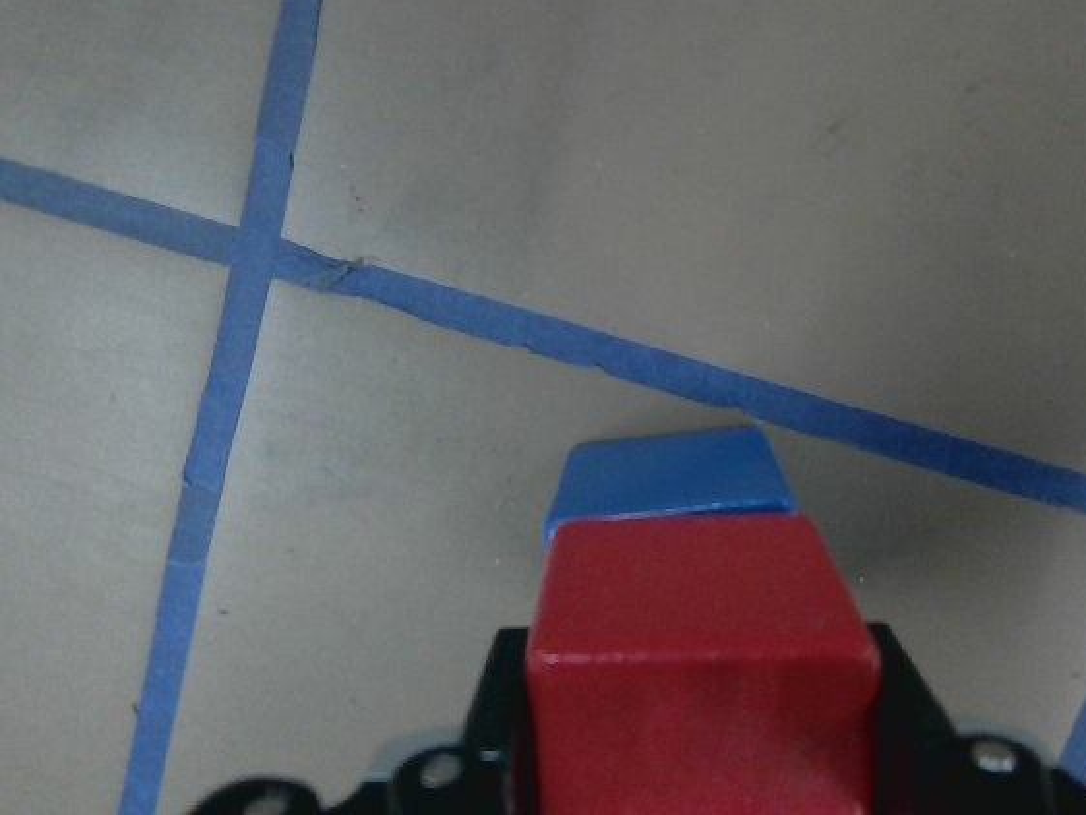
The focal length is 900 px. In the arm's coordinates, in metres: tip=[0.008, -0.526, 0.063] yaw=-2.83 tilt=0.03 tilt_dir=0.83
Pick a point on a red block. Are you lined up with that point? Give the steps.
Red block: pixel (703, 659)
Going straight down, the gripper lands at: (689, 674)
Gap right in the image ≈ 0.001 m
Gap up in the image ≈ 0.019 m
Image right, in the arm's axes = (cos(yaw), sin(yaw)) = (cos(-2.83), sin(-2.83)) = (-0.952, -0.307)
Image up, in the arm's axes = (-sin(yaw), cos(yaw)) = (0.307, -0.952)
Move = gap right × image right + gap up × image up = 0.001 × (-0.952, -0.307) + 0.019 × (0.307, -0.952) = (0.005, -0.018) m
Target = tip + move = (0.008, -0.526) + (0.005, -0.018) = (0.013, -0.544) m
Length of the move = √(0.005² + (-0.018)²) = 0.019 m
Lined up (within 0.02 m)? 0.019 < 0.02, so yes
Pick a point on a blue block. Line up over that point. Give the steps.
Blue block: pixel (724, 471)
Going straight down, the gripper lands at: (689, 674)
Gap right in the image ≈ 0.010 m
Gap up in the image ≈ 0.028 m
Image right, in the arm's axes = (cos(yaw), sin(yaw)) = (cos(-2.83), sin(-2.83)) = (-0.952, -0.307)
Image up, in the arm's axes = (-sin(yaw), cos(yaw)) = (0.307, -0.952)
Move = gap right × image right + gap up × image up = 0.010 × (-0.952, -0.307) + 0.028 × (0.307, -0.952) = (-0.001, -0.030) m
Target = tip + move = (0.008, -0.526) + (-0.001, -0.030) = (0.007, -0.556) m
Length of the move = √((-0.001)² + (-0.030)²) = 0.030 m
Already lined up (within 0.02 m)? 0.030 ≥ 0.02, so no
